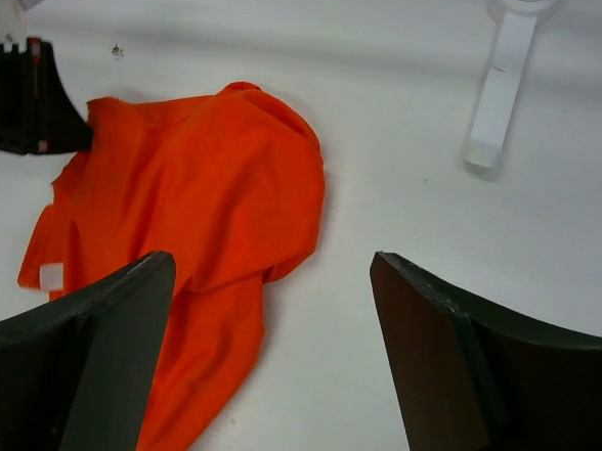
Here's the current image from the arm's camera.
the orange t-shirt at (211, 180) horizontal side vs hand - Left.
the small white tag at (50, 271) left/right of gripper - Left.
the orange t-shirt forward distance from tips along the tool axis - 178 millimeters.
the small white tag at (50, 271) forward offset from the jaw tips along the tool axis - 123 millimeters.
